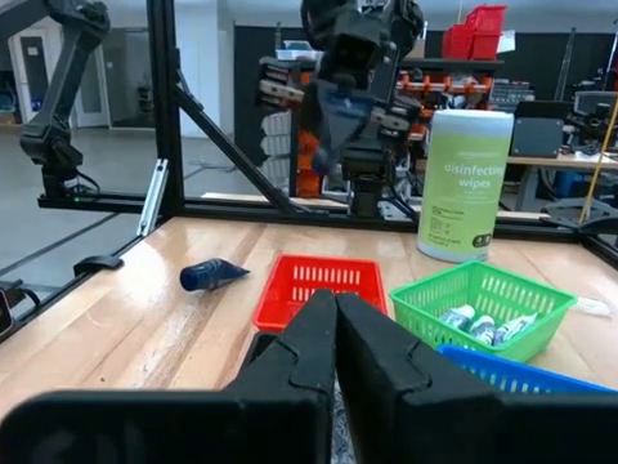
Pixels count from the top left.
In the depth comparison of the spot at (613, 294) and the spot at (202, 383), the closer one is the spot at (202, 383).
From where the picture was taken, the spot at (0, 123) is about 4.57 m away.
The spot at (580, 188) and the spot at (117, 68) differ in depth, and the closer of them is the spot at (580, 188).
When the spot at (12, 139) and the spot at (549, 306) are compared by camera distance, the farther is the spot at (12, 139).
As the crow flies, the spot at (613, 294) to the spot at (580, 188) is 3.63 m.
